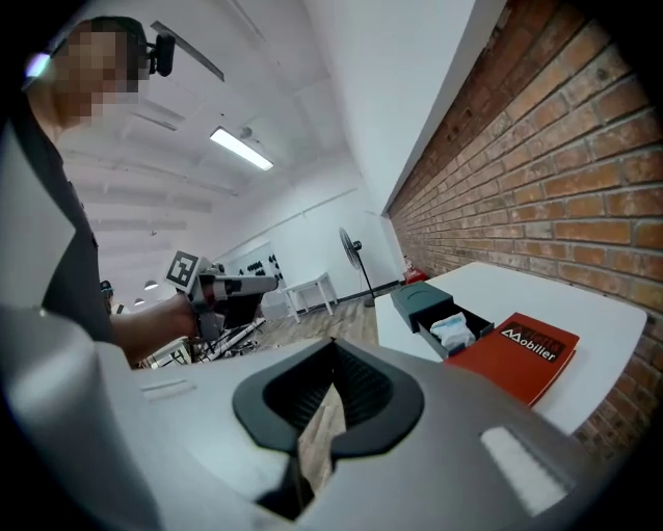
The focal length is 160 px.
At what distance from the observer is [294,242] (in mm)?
3358

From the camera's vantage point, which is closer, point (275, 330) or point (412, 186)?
point (412, 186)

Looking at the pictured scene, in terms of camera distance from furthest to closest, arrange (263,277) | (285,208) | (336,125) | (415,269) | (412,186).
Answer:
1. (285,208)
2. (336,125)
3. (415,269)
4. (412,186)
5. (263,277)

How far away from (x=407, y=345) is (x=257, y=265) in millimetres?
3917

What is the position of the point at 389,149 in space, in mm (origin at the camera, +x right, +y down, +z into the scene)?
(408, -828, 922)

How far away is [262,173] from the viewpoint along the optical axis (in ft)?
10.231

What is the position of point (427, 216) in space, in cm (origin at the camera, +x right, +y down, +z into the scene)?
(77.3, -39.2, 111.2)

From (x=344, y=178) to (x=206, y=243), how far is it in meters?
4.381

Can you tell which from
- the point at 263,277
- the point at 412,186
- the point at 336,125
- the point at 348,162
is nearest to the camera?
the point at 263,277

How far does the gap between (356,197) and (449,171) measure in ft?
8.005

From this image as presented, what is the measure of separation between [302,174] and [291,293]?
105.31 inches

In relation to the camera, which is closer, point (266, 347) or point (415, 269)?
point (415, 269)

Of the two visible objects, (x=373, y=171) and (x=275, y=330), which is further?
(x=275, y=330)

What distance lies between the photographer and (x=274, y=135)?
2.043 metres

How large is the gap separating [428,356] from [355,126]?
2151 millimetres

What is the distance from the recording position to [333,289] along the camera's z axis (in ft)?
10.922

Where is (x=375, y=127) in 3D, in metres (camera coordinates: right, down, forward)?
(0.332, -1.046, 0.929)

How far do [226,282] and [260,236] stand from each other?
146.10 inches

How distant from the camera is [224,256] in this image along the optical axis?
12.856 feet

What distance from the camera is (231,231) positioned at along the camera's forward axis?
3731 mm

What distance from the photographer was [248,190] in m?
3.394

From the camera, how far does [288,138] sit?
2.221 metres

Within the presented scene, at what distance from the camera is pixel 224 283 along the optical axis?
236 mm
